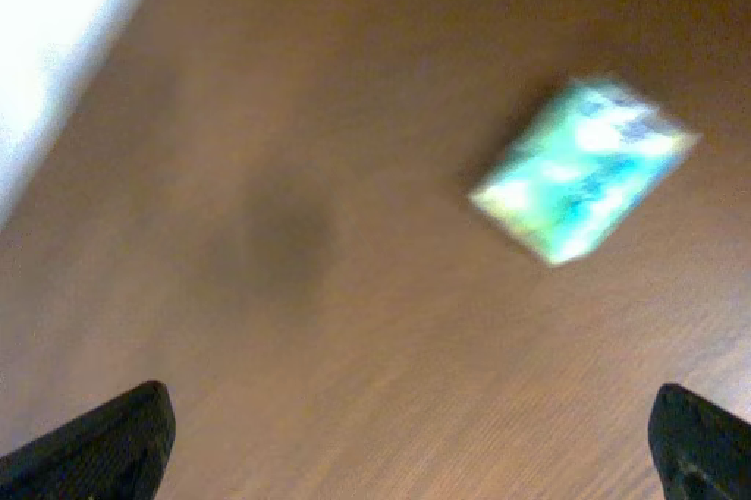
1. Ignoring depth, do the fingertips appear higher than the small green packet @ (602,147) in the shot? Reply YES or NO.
NO
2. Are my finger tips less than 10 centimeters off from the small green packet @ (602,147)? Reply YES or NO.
NO
